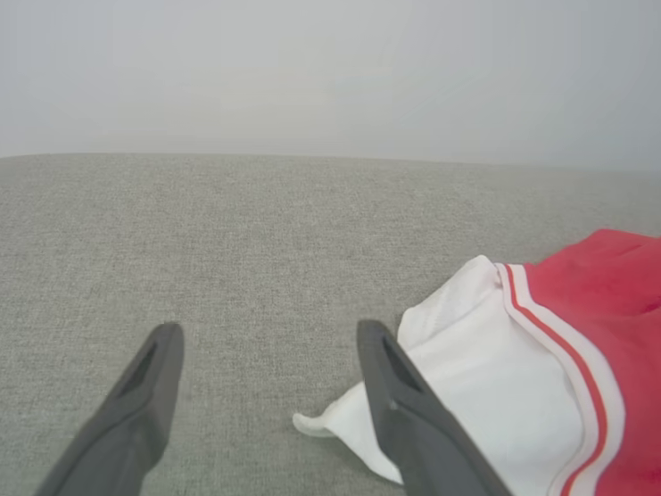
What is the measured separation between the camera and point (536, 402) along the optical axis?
0.607ft

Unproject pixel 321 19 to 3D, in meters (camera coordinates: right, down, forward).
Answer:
(-0.011, -0.249, 0.501)

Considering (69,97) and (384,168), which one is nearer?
(384,168)

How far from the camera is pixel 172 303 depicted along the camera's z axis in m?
0.23

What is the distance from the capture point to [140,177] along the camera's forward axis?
341 millimetres

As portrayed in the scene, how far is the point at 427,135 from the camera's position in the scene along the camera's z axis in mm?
601

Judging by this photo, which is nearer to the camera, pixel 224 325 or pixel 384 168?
pixel 224 325

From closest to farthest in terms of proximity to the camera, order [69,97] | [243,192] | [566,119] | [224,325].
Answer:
[224,325]
[243,192]
[69,97]
[566,119]

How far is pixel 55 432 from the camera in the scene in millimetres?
167

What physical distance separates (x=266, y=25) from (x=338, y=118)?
13.6cm

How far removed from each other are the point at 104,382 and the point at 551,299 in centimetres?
22.8

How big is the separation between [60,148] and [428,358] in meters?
0.54

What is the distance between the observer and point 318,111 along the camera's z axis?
559 millimetres

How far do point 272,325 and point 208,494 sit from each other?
90mm

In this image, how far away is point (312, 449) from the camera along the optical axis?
0.577ft

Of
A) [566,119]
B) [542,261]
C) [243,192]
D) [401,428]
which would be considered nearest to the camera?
[401,428]

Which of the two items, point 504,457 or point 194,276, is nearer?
point 504,457

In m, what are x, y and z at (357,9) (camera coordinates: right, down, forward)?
(0.027, -0.257, 0.501)

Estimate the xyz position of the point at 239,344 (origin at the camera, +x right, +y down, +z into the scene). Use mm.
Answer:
(-45, 49, 212)

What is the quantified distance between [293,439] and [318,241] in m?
0.14

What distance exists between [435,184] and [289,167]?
0.12 metres

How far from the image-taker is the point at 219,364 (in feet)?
0.66

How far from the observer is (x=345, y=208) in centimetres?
32.4
